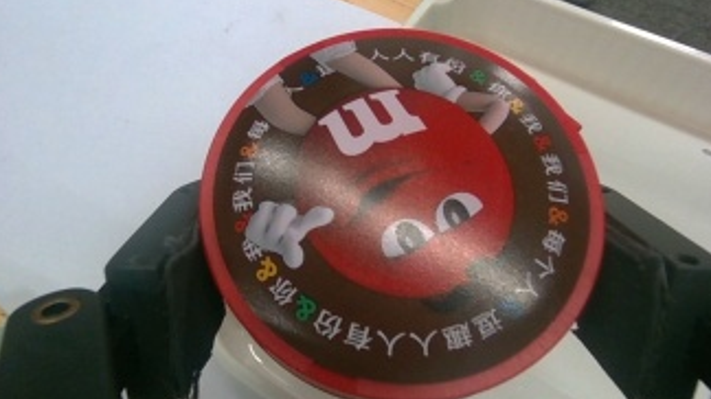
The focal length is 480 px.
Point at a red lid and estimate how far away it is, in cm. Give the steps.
Location: (402, 213)
Endpoints: (261, 76), (541, 357)
Apparent size = sqrt((541 - 261)**2 + (357 - 76)**2) = 397 px
Actual size ~ 6.4 cm
Distance from the camera = focal length * actual size / apparent size = 480 * 6.4 / 397 = 7.7 cm
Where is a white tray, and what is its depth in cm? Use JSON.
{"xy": [698, 128], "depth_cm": 22.4}
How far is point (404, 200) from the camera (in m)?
0.077
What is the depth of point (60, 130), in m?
0.236
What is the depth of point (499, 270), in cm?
7.2
